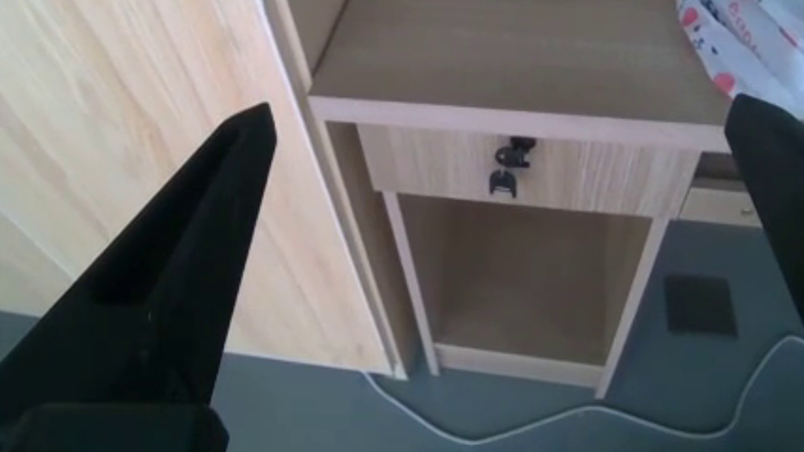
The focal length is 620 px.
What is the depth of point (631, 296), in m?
0.660
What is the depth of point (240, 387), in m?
0.916
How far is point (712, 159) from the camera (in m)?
0.475
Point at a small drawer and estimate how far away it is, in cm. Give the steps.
Pixel: (584, 176)
Endpoints: (365, 158), (688, 185)
Size in pixels = √((688 − 365)² + (185 − 158)²) = 324 px
Real size ≈ 25.7 cm
Depth = focal length × real size ÷ size in pixels = 620 × 25.7 ÷ 324 = 49.2 cm
